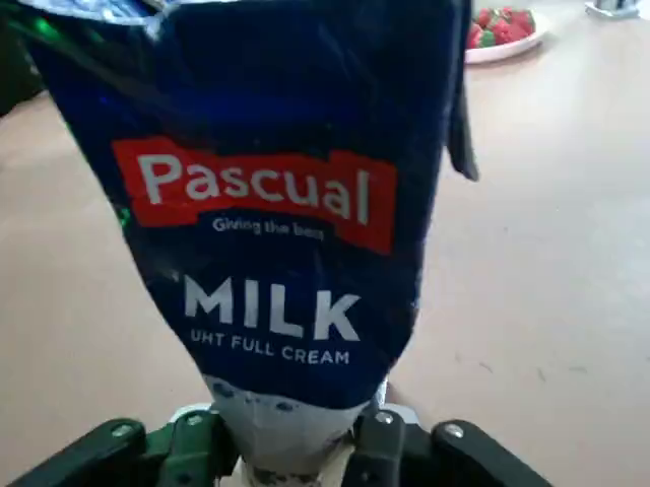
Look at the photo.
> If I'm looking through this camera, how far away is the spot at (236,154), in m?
0.062 m
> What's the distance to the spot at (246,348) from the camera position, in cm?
8.1 cm
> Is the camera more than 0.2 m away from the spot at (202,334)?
no
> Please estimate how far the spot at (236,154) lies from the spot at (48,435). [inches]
10.8 in
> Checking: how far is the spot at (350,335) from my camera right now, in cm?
7.8 cm
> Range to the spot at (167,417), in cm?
23.6 cm
